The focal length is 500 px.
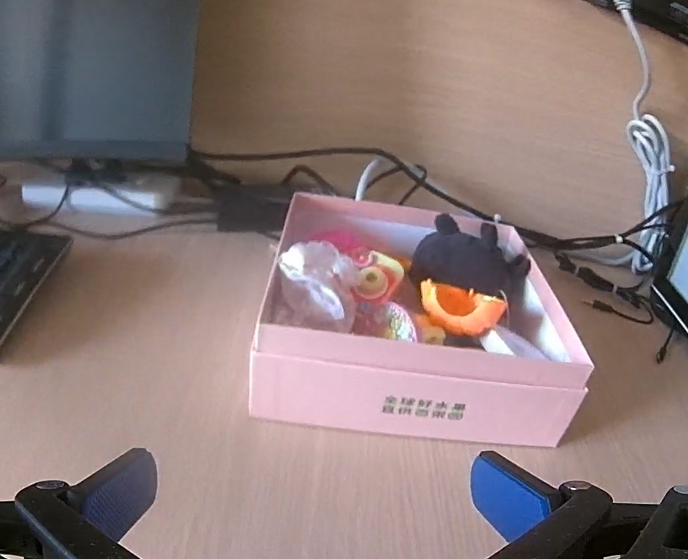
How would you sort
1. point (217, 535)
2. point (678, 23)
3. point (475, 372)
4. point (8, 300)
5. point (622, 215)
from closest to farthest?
1. point (217, 535)
2. point (475, 372)
3. point (8, 300)
4. point (678, 23)
5. point (622, 215)

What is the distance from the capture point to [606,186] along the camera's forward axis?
526 millimetres

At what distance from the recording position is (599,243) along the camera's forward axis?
1.717 feet

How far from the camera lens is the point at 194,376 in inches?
12.36

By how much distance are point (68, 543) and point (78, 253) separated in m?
0.421

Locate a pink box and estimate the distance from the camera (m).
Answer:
(417, 407), 0.278 m

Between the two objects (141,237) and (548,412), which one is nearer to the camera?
(548,412)

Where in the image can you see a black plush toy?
(464, 260)

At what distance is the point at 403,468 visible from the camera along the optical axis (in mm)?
272

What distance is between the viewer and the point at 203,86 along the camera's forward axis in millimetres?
504

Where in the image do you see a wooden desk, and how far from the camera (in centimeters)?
(42, 413), 26.1 centimeters

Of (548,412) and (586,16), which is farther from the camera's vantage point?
(586,16)

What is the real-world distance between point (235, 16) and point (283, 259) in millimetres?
313

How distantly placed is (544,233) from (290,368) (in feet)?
1.331

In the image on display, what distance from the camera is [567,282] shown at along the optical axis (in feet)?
1.664

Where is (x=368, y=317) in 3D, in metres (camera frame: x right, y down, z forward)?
(0.016, 0.024, 0.330)

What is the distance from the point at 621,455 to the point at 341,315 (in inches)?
8.70

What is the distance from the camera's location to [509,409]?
0.280 m

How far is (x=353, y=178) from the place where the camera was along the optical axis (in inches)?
21.25

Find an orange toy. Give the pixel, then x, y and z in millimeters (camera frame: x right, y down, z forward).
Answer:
(462, 306), at (79, 17, 329)

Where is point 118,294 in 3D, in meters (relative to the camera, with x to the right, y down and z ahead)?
(-0.182, 0.010, 0.380)
